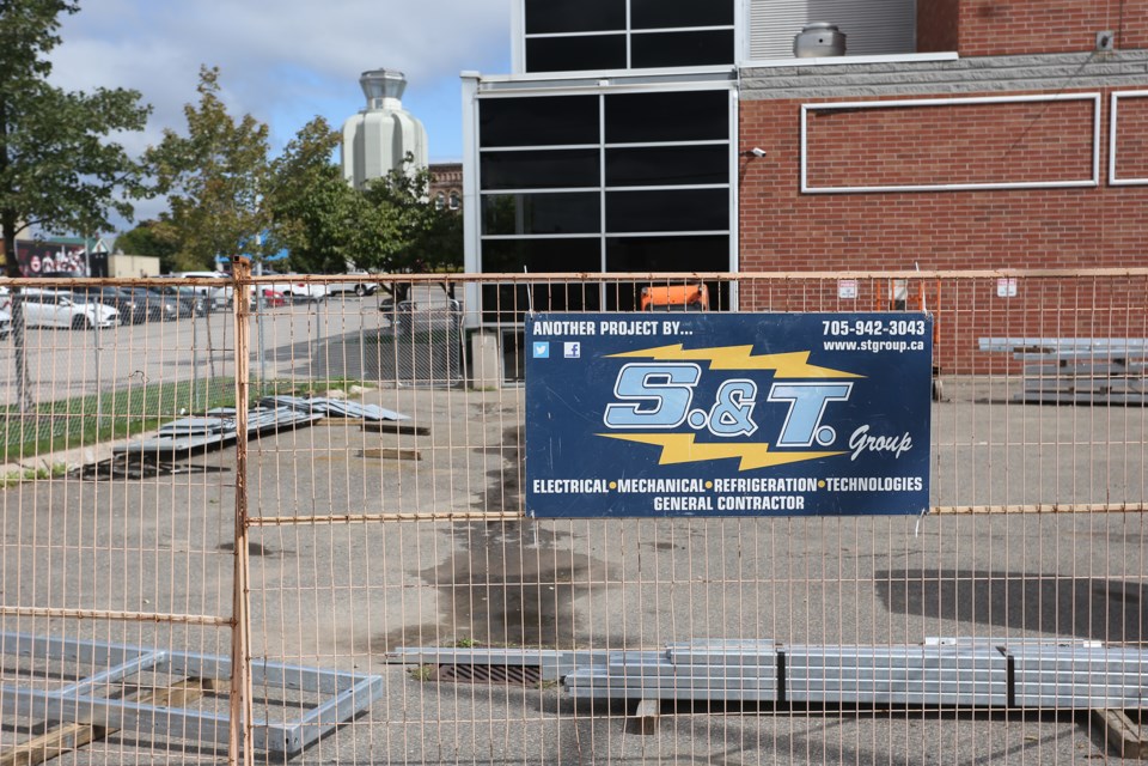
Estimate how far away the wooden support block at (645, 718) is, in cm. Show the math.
Edges: (647, 698), (647, 735)
Physical size: about 17.0 cm
Apparent size = 735 - 698 = 37 px
Focal length: about 1190 px
Distance from the camera = focal length * physical size / apparent size = 1190 * 17.0 / 37 = 546.8 cm
